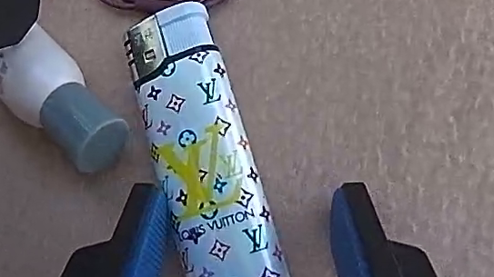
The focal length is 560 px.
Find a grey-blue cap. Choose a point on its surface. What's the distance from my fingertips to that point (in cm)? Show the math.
Where the fingertips would meet: pixel (251, 210), depth ≈ 12.9 cm
Grey-blue cap: pixel (79, 123), depth ≈ 12.9 cm
Ahead = object depth - fingertip depth = 12.9 - 12.9 = 0.0 cm
Right of the fingertips ≈ -4.1 cm
Down from the fingertips ≈ -2.0 cm
Total distance = √(ahead² + right² + down²) = √(0.0² + (-4.1)² + (-2.0)²) = 4.6 cm
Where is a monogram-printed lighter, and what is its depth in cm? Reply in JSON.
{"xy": [226, 234], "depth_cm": 11.8}
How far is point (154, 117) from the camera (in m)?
0.131
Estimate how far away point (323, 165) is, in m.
0.131
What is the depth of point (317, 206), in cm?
12.8
